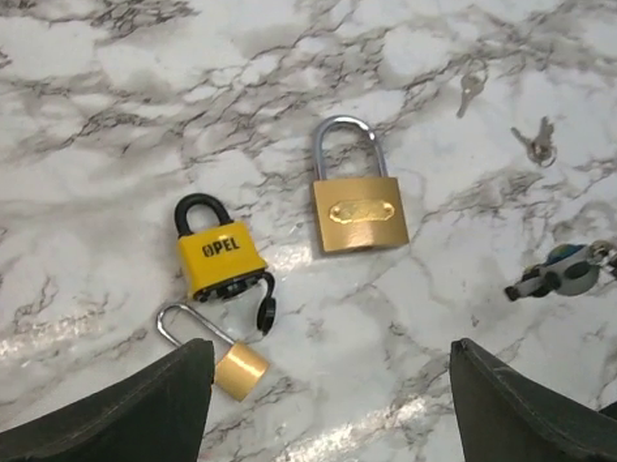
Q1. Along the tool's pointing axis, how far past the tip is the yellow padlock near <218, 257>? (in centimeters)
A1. 12.5

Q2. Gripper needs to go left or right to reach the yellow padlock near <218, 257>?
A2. left

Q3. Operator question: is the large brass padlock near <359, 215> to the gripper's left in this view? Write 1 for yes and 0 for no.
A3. 0

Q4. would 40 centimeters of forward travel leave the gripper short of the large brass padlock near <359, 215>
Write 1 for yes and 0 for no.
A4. 0

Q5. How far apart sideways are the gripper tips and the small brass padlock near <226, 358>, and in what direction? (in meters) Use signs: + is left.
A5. 0.070

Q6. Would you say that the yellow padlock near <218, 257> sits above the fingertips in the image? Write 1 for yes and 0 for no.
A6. 1

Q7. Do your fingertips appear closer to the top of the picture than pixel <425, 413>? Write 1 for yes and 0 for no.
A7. 1

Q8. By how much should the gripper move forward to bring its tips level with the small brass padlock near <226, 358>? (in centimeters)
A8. 8.3

